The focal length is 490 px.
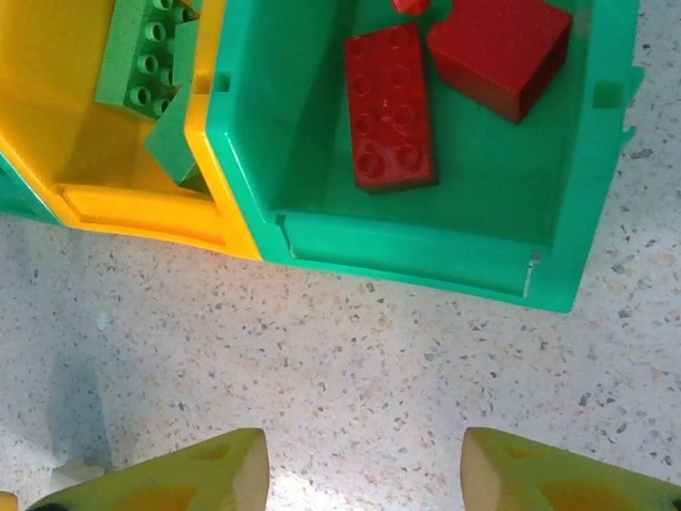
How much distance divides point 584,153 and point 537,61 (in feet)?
0.204

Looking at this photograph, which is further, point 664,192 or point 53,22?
point 53,22

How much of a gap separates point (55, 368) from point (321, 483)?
0.184m

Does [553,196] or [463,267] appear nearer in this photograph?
[463,267]

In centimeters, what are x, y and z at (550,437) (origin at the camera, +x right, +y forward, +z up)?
(8.3, 18.6, -7.2)

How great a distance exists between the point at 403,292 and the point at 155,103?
159 mm

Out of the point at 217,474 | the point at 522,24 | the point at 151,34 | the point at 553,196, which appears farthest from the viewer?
the point at 151,34

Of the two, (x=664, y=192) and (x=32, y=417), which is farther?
(x=32, y=417)

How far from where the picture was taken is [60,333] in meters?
0.296

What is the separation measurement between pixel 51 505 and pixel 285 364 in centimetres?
17.3

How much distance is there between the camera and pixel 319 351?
228mm

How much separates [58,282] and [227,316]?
0.126 metres

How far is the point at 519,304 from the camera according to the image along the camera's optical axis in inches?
6.57

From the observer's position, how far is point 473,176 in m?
0.201

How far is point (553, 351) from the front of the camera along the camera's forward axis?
0.188 metres

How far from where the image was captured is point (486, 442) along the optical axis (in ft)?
0.260

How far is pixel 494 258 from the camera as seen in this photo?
6.28 inches

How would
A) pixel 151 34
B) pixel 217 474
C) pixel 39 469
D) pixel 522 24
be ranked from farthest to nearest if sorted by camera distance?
pixel 39 469 → pixel 151 34 → pixel 522 24 → pixel 217 474

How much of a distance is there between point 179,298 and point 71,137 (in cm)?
9.4

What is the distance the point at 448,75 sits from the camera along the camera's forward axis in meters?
0.193

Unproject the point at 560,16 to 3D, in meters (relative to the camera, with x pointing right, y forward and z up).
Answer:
(0.074, 0.163, 0.081)

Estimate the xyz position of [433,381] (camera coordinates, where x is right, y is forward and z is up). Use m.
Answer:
(0.040, 0.206, -0.054)

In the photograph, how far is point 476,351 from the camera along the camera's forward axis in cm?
20.0
